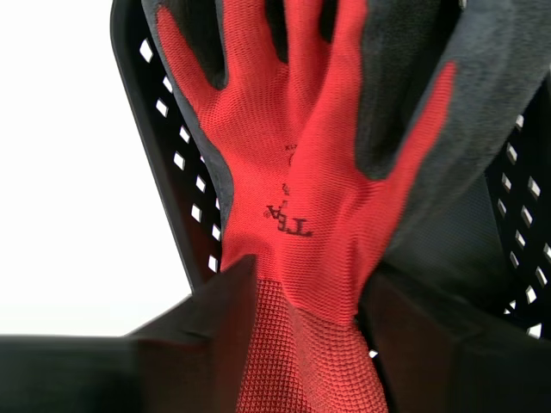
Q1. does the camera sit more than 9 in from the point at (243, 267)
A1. no

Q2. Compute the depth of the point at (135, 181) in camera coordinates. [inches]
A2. 8 in

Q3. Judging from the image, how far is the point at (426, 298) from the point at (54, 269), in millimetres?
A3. 250 mm

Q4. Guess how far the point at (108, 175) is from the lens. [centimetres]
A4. 21 cm

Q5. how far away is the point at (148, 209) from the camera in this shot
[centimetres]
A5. 20 cm

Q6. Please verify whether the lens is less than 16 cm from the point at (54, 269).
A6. no

